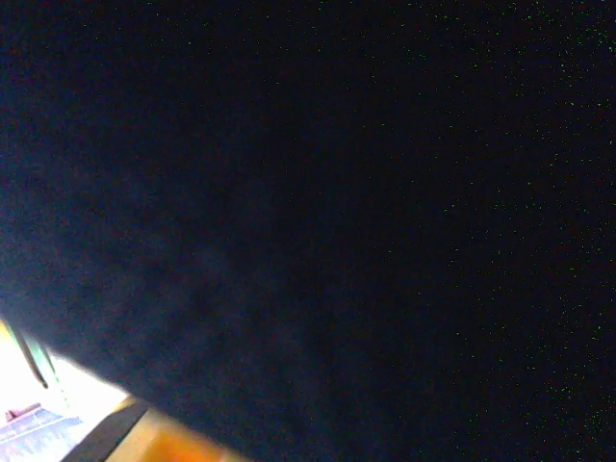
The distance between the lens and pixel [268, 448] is 56 mm.
